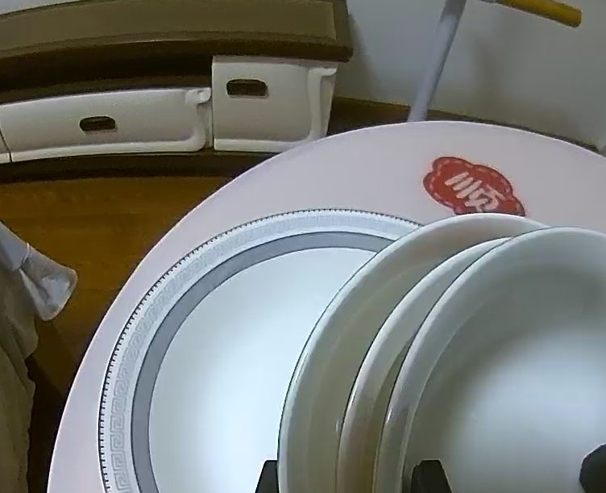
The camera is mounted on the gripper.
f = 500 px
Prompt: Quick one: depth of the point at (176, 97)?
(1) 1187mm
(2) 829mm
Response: 1

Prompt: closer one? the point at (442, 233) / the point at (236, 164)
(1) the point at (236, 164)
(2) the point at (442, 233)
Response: 2

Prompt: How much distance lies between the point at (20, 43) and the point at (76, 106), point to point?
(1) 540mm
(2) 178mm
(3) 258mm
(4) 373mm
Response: 3

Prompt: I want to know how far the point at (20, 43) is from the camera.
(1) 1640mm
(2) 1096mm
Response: 2

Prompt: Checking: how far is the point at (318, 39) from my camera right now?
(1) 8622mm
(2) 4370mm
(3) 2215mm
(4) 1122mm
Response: 4

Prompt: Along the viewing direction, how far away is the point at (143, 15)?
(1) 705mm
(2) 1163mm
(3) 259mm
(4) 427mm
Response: 2

